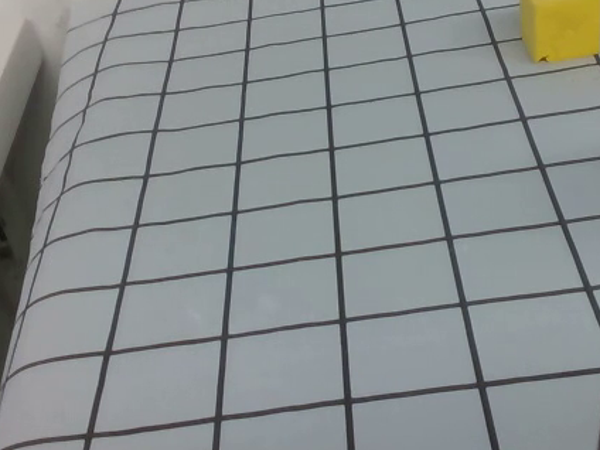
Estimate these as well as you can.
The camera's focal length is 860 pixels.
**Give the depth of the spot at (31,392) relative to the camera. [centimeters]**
About 34 cm

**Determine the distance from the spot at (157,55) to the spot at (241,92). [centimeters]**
About 8 cm

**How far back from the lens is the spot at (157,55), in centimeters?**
About 54 cm

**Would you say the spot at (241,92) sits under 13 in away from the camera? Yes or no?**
No

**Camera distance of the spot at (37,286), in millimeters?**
About 390 mm

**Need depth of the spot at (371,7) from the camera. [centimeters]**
About 54 cm

